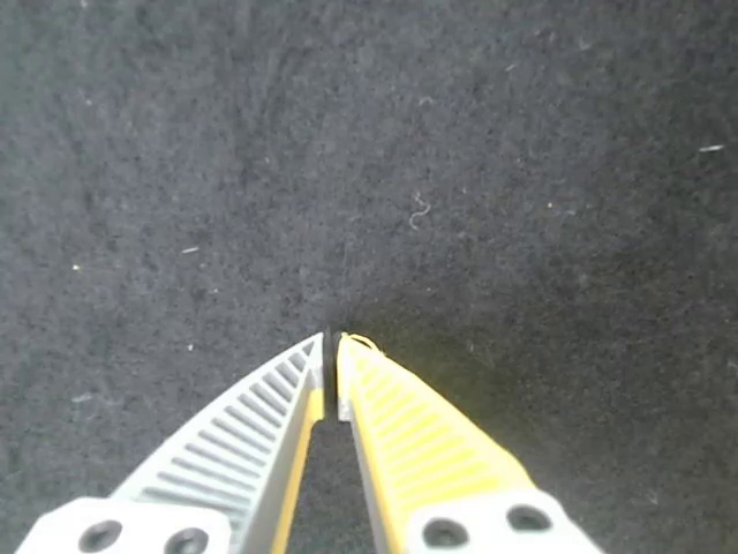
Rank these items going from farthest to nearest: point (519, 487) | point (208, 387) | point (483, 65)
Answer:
point (208, 387)
point (483, 65)
point (519, 487)

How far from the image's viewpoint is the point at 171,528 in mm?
69

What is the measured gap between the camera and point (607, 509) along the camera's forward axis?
0.137 meters

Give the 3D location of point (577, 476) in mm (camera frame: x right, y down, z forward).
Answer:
(56, 52, 134)

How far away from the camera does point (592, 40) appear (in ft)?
0.345

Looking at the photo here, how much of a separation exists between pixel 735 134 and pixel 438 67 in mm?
64

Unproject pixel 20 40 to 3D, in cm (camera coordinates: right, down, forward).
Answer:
(-6.9, -4.7, 10.8)

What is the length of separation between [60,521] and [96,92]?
0.272 feet

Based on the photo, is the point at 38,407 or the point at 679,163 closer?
the point at 679,163

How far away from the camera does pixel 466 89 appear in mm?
108

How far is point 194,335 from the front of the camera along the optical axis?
12.6 centimetres

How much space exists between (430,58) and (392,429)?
0.073 m

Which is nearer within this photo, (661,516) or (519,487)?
(519,487)

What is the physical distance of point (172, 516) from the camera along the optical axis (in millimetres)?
71

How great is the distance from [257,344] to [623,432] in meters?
0.093

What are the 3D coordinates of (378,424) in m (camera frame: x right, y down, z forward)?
(0.004, 0.028, 0.097)

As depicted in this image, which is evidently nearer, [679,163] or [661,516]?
[679,163]

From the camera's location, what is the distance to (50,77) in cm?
11.0

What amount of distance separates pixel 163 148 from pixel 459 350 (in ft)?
0.266

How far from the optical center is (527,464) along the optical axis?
0.134 meters

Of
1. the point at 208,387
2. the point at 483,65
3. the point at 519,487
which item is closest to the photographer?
the point at 519,487

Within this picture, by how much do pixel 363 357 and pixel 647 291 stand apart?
6.6cm

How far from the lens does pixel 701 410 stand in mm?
128
